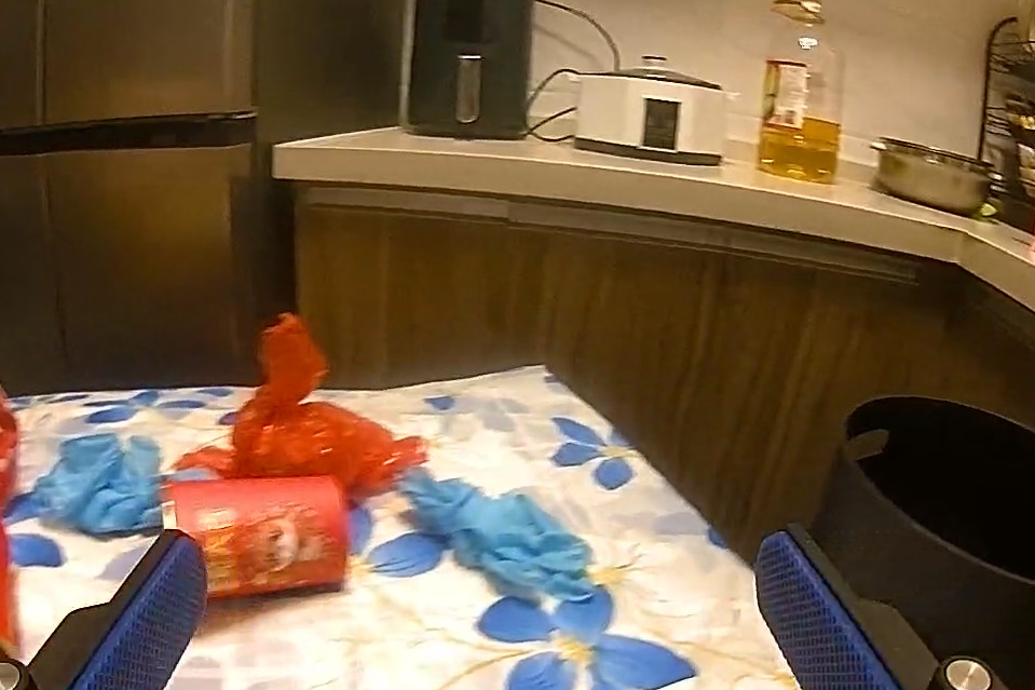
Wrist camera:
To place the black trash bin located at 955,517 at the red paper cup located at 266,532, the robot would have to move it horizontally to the left in the image.
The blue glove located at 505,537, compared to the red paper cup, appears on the right side in the image.
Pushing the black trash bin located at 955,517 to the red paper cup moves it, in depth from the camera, closer
